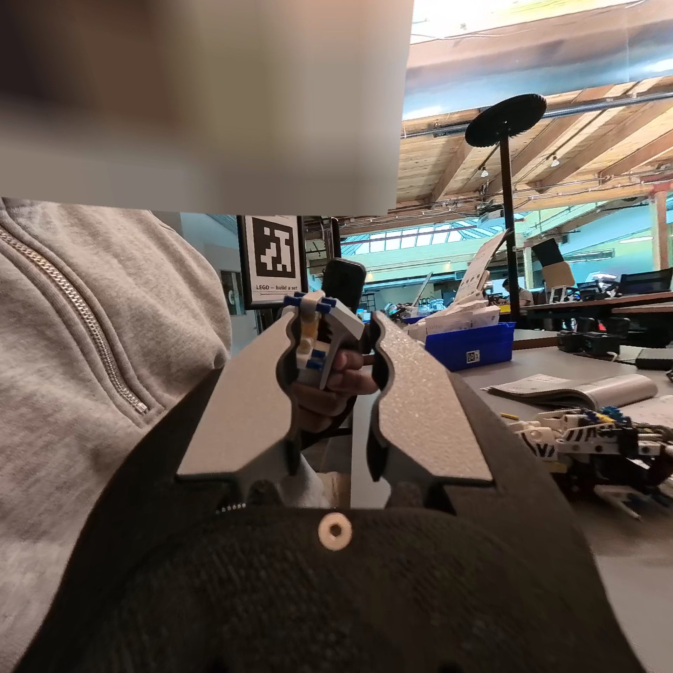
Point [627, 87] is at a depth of 335 centimetres.
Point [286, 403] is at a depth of 8 centimetres.
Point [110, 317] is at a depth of 17 centimetres.
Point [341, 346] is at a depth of 22 centimetres.
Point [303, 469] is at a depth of 26 centimetres.
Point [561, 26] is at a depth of 205 centimetres.
